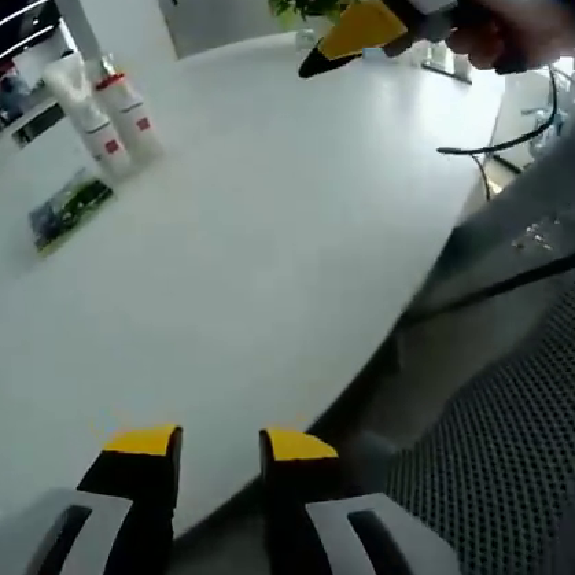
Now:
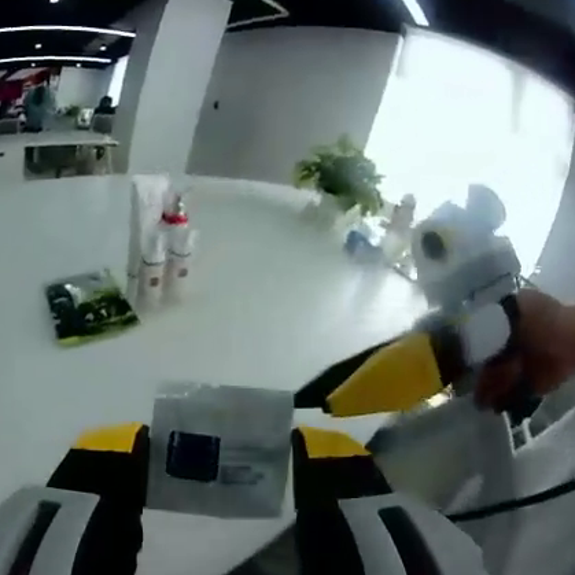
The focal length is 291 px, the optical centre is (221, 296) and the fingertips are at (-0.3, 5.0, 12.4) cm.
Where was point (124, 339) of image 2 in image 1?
[104, 215]
